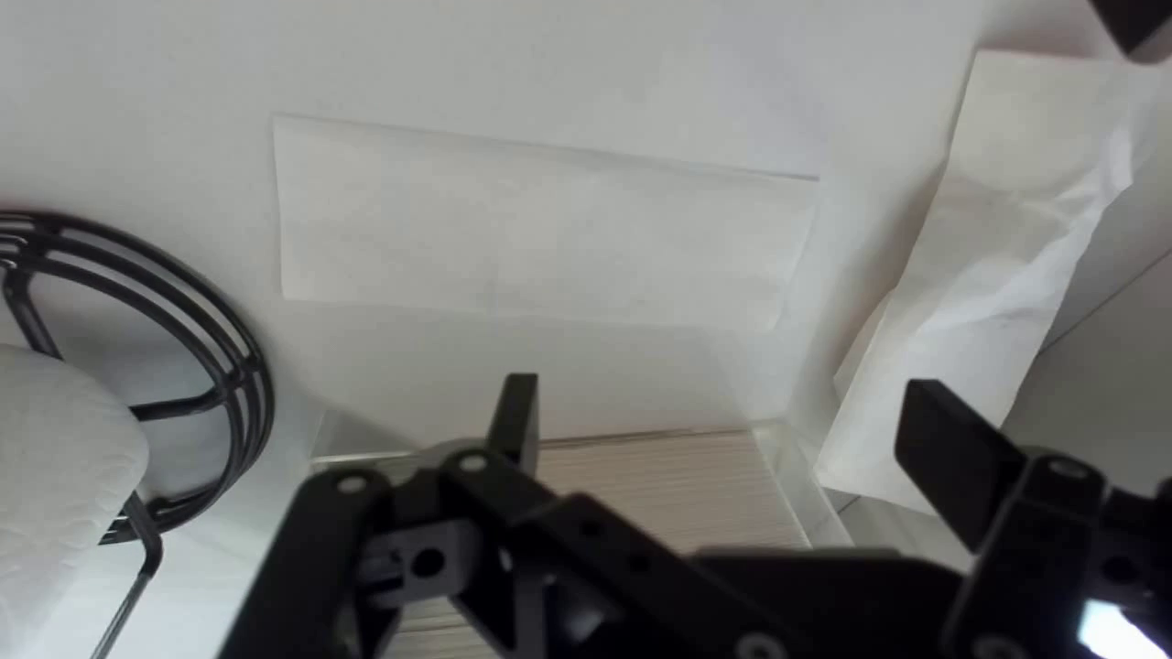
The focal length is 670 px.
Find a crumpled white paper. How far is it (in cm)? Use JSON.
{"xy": [998, 246], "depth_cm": 30.1}
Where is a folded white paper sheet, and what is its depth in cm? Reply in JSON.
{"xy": [539, 230], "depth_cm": 30.6}
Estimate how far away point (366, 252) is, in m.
0.30
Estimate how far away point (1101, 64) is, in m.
0.27
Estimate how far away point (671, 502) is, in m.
0.34
